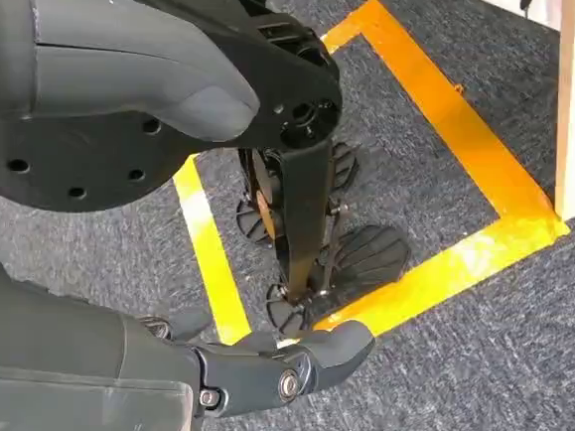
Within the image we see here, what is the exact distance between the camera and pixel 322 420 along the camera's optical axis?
0.588 metres

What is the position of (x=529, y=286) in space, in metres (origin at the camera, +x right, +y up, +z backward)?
(0.296, -0.088, -0.546)

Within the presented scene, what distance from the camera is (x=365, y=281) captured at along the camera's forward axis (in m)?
0.617

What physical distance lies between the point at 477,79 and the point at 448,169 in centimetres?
15.5

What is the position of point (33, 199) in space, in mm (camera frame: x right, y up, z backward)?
(-128, 8, -206)

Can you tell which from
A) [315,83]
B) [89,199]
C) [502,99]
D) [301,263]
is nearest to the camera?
[89,199]

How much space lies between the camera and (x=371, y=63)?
2.551 feet

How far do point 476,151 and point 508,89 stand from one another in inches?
4.25

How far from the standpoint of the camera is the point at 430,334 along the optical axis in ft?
1.882

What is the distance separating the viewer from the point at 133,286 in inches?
32.72

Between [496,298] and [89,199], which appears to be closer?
[89,199]

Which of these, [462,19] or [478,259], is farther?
[462,19]

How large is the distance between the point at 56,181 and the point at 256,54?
0.430 feet

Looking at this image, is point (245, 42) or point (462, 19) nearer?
point (245, 42)

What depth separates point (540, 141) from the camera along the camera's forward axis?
609 millimetres

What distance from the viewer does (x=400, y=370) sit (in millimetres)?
571

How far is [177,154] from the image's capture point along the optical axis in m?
0.223

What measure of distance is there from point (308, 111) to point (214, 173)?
56.2 cm

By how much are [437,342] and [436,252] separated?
0.397 feet

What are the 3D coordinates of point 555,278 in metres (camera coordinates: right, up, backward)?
(0.322, -0.077, -0.539)

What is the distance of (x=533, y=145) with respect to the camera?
0.610 metres

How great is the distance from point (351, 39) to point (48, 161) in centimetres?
73.4

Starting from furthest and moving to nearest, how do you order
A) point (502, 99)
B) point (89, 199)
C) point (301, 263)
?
1. point (502, 99)
2. point (301, 263)
3. point (89, 199)
